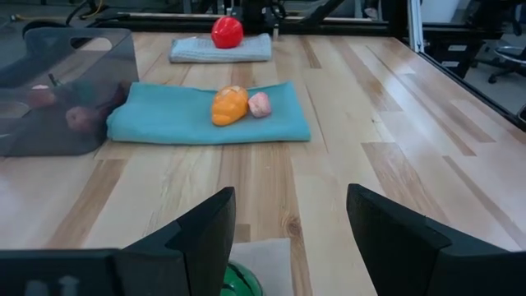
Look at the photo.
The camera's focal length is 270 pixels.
After a horizontal flip of the picture, would the orange produce sit further to the right or left than the red apple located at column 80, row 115?
1. right
2. left
2. left
Sweeping the red apple farther from the orange produce: fingers go on which side of the red apple, right or left, in the camera view?
1. right
2. left
1. right
